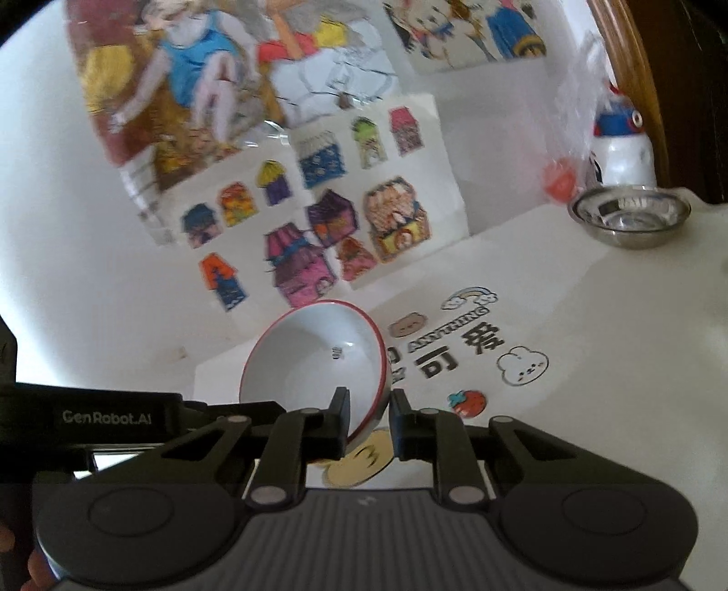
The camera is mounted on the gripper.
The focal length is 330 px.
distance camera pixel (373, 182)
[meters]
0.409 m.
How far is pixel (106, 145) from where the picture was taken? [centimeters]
28.6 cm.
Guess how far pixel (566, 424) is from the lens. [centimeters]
18.5 cm.
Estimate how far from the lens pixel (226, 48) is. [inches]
11.1 in.
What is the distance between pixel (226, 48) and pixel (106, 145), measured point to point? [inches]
7.5 in.
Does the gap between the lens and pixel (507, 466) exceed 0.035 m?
Yes.
